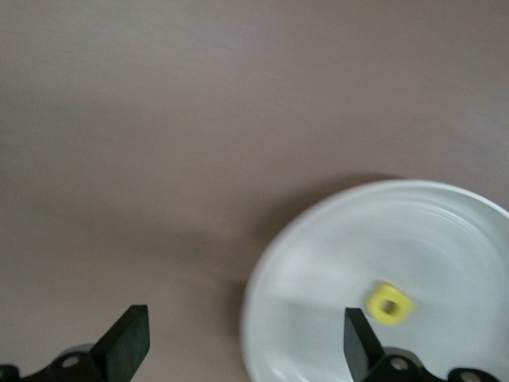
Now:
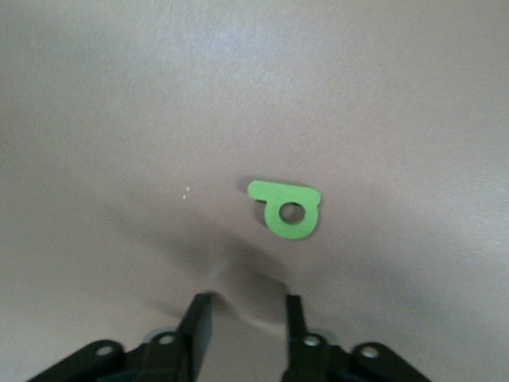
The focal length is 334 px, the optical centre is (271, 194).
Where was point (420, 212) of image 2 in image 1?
[55, 39]
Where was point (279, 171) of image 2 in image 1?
out of view
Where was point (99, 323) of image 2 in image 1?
out of view
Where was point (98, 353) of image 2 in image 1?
on the gripper
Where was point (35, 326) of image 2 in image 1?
out of view
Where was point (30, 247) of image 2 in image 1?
out of view
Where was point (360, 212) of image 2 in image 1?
[15, 50]
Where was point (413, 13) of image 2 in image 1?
out of view
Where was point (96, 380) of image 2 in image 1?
on the gripper
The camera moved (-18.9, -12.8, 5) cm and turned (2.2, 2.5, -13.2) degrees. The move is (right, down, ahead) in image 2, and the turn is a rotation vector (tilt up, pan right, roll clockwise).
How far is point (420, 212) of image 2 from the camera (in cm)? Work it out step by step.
In image 1: (55, 39)
Lens distortion: small
Corrected for the turn = (55, 39) rotated by (-2.2, -2.5, 13.2) degrees = (79, 3)
Disparity in x = 79 - 420 = -341 px
Pixels from centre = 79 - 271 = -192 px
Depth = (focal length · move right - pixels from centre · move ahead) / disparity = (334 · (-18.9) - (-192) · 5) / (-341) = (-6312.6 - (-960)) / (-341) = -5352.6 / (-341) = 15.7 cm
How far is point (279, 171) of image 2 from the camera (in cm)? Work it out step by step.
In image 1: out of view, so can't triangulate
Depth by eye ≈ 15.5 cm
